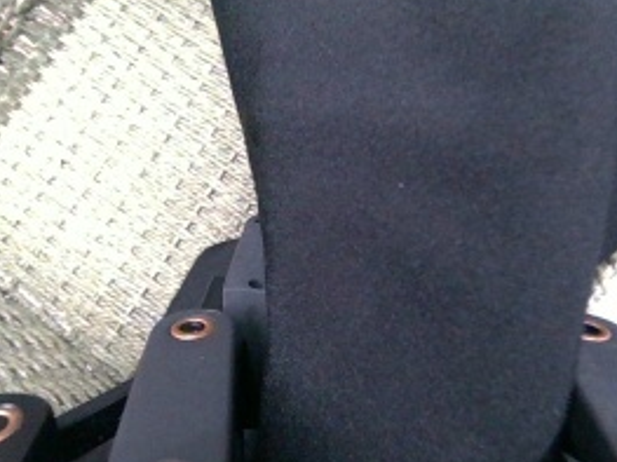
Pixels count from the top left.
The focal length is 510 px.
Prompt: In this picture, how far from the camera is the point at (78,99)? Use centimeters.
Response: Approx. 34.6 cm

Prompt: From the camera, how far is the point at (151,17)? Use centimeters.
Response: Approx. 34.5 cm

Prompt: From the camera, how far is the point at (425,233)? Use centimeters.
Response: Approx. 6.4 cm

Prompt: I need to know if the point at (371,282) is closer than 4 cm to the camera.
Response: No

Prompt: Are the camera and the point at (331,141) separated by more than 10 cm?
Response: No

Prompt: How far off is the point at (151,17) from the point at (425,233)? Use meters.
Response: Approx. 0.336 m

